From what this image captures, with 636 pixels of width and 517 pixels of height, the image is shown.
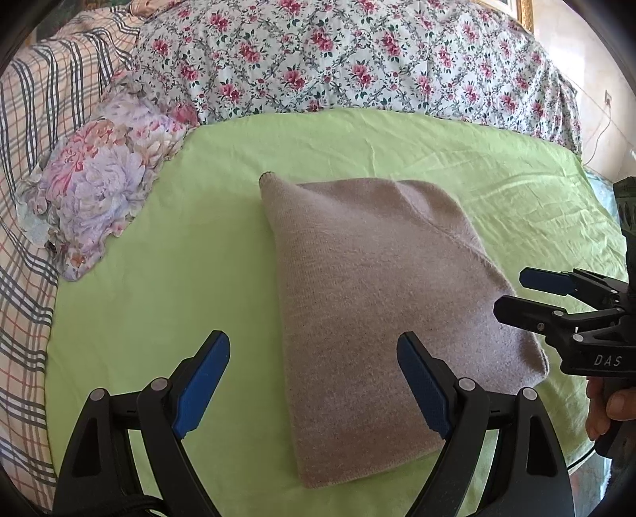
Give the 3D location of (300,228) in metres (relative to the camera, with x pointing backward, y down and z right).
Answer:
(-0.248, -0.038, -0.015)

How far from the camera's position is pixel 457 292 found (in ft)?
0.62

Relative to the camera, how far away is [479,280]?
0.20m

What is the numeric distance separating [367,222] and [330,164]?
0.692 feet

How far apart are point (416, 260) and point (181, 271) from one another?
0.946 feet

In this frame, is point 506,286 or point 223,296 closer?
point 506,286

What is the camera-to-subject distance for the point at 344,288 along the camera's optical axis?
0.651ft

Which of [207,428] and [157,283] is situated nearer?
[207,428]

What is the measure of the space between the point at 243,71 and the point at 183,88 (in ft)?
0.49

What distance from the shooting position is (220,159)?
0.43 metres

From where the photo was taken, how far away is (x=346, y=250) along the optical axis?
221 mm

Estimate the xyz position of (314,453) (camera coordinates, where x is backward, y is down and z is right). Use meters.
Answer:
(-0.139, 0.134, -0.001)

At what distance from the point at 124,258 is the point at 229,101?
424mm

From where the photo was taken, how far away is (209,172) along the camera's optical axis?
0.41 m

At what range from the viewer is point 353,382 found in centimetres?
16.1

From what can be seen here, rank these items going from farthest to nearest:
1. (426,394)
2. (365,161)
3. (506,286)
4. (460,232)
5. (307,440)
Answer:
1. (365,161)
2. (460,232)
3. (506,286)
4. (307,440)
5. (426,394)

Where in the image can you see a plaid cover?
[28, 159]

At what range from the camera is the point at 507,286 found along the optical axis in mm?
186
